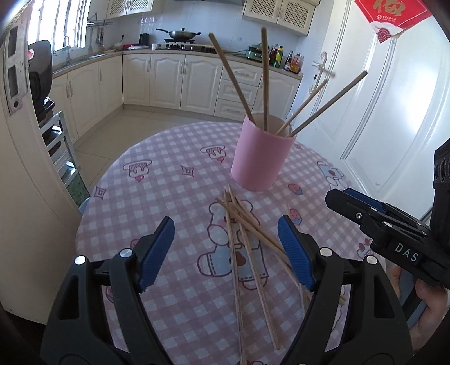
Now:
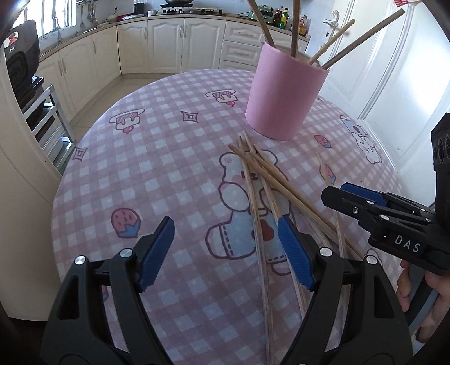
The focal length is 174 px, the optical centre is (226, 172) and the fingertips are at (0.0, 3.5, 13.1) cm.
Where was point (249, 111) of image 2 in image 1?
[233, 169]
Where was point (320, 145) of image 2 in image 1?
[292, 193]
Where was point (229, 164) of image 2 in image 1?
[216, 211]
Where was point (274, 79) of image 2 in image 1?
[251, 147]
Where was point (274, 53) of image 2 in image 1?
[251, 127]
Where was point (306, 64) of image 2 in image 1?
[276, 135]
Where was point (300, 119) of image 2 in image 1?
[274, 175]
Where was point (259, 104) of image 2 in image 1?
[241, 164]
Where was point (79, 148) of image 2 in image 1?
[99, 187]
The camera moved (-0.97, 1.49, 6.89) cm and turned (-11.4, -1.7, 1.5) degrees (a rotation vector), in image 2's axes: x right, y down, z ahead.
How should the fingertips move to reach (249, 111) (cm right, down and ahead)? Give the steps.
In image 1: (233, 169)
Lens distortion: too large to triangulate
Depth ≈ 22.0 cm
Right of the camera ≈ 3.0 cm
Down from the camera ≈ -8.1 cm
Offset = (right, down, depth) - fingertips = (3.0, -8.1, 22.0) - (0.0, 3.5, 13.1) = (3.0, -11.6, 8.9) cm
Would the fingertips close on that exact spot? no
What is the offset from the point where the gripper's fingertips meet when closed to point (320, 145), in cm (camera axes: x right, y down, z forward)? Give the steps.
In image 1: (292, 193)
Lens distortion: too large to triangulate
Depth ≈ 22.7 cm
Right of the camera ≈ 13.8 cm
Down from the camera ≈ -4.0 cm
Offset = (right, down, depth) - fingertips = (13.8, -4.0, 22.7) - (0.0, 3.5, 13.1) = (13.8, -7.5, 9.6) cm
Would the fingertips close on that exact spot? no
